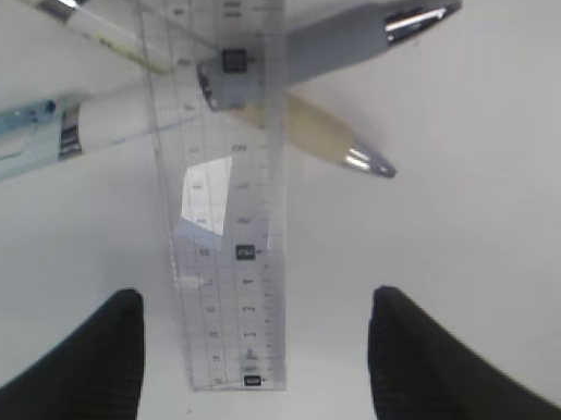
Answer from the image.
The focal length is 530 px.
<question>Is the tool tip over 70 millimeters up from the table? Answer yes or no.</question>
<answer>No</answer>
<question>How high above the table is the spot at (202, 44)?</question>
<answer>~22 millimeters</answer>
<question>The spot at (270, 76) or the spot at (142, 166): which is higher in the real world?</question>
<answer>The spot at (270, 76)</answer>
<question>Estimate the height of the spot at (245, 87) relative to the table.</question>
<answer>~21 millimeters</answer>
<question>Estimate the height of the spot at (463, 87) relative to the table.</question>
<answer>~0 millimeters</answer>
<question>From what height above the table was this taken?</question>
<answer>~136 millimeters</answer>
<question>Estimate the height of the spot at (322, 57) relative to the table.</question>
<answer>~20 millimeters</answer>
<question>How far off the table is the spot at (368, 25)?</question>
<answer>~21 millimeters</answer>
